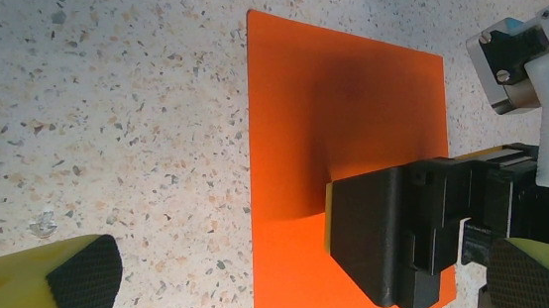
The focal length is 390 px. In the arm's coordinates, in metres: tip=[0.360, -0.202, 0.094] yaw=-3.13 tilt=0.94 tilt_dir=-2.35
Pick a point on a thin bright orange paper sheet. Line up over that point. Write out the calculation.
Thin bright orange paper sheet: pixel (344, 105)
Going straight down, the gripper lands at: (158, 219)
Gap right in the image ~ 0.112 m
Gap up in the image ~ 0.058 m
Image right, in the arm's axes = (cos(yaw), sin(yaw)) = (cos(-3.13), sin(-3.13)) = (-1.000, -0.012)
Image up, in the arm's axes = (-sin(yaw), cos(yaw)) = (0.012, -1.000)
Move = gap right * image right + gap up * image up = 0.112 * (-1.000, -0.012) + 0.058 * (0.012, -1.000) = (-0.111, -0.059) m
Goal = tip + move = (0.360, -0.202) + (-0.111, -0.059) = (0.249, -0.261) m
Length of the move = sqrt((-0.111)**2 + (-0.059)**2) = 0.126 m
Lined up before moving (within 0.02 m)? 0.126 >= 0.02, so no
